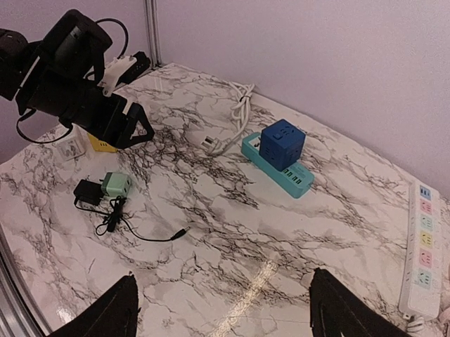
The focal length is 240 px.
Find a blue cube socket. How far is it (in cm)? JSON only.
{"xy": [282, 140], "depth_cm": 39.7}
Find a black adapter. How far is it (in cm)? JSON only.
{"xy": [88, 192], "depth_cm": 38.8}
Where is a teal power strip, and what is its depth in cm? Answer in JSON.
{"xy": [296, 179], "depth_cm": 41.9}
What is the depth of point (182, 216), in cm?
39.6
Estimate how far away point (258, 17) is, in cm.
52.4
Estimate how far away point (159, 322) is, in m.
0.278
